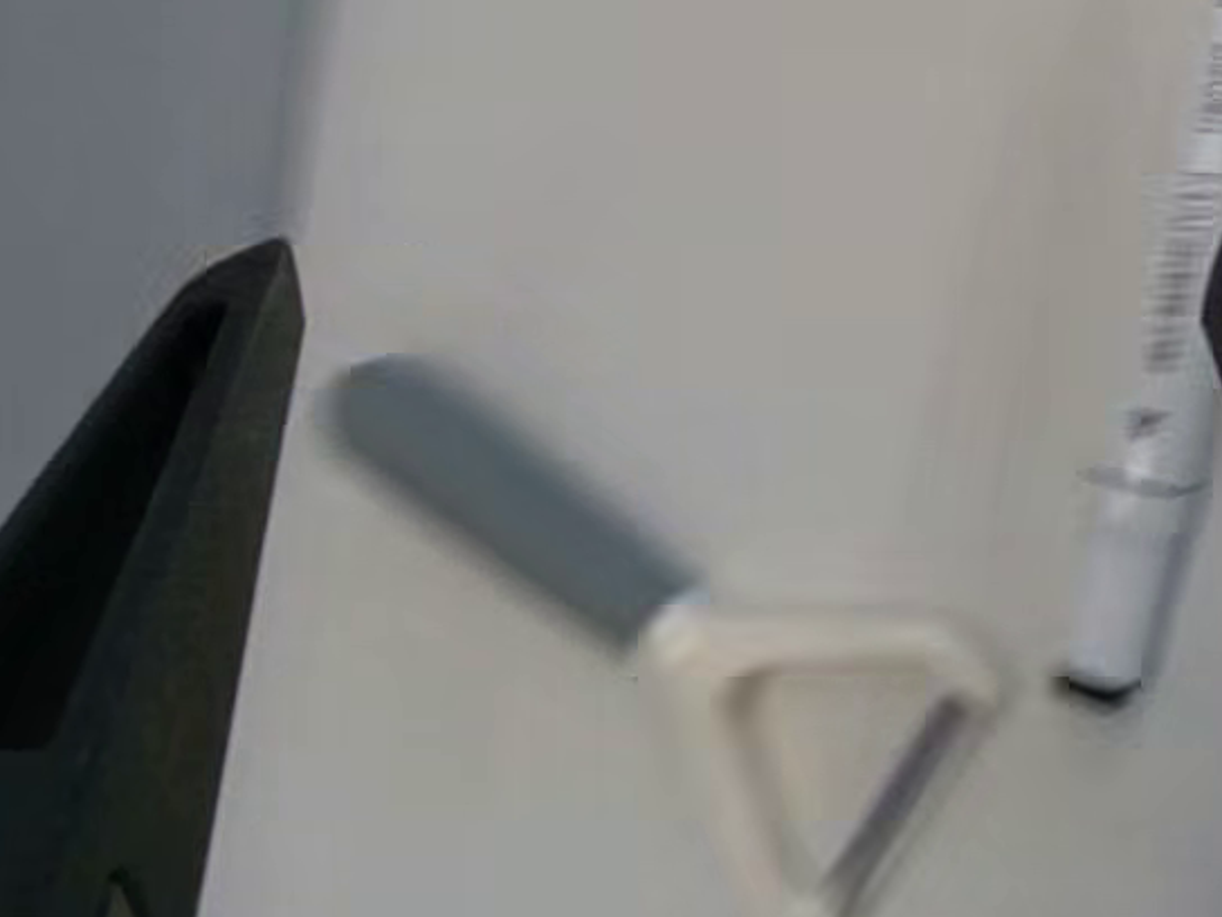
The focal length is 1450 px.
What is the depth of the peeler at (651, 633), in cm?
28.1
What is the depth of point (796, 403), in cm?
26.7
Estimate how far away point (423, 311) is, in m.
0.317
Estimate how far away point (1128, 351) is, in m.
0.230
